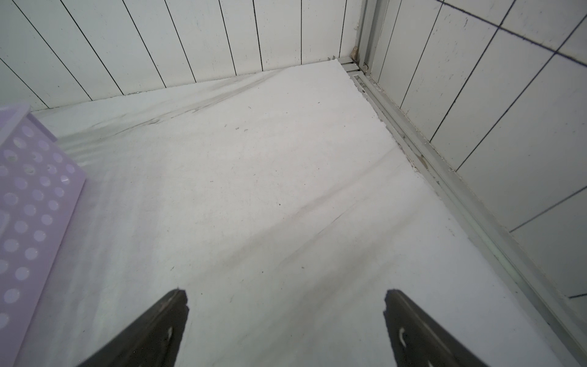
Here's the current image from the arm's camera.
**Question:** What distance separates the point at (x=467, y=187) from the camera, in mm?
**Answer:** 254 millimetres.

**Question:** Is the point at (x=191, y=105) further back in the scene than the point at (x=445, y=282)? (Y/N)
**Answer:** Y.

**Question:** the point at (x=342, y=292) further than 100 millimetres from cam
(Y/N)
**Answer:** Y.

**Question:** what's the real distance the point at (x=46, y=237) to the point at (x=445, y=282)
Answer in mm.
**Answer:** 330 millimetres.

